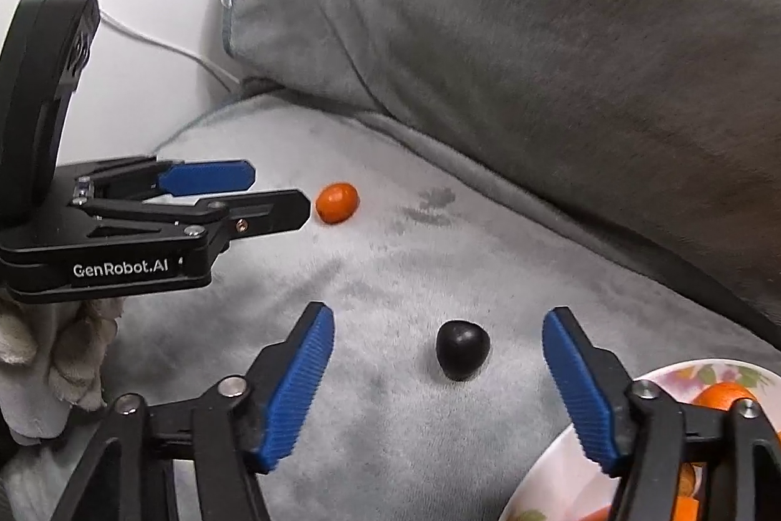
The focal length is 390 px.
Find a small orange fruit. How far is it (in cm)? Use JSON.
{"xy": [337, 203], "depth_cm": 23.4}
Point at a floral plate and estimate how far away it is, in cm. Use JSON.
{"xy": [565, 487], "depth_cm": 11.1}
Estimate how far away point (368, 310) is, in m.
0.196
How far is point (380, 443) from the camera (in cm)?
14.8
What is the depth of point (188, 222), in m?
0.118
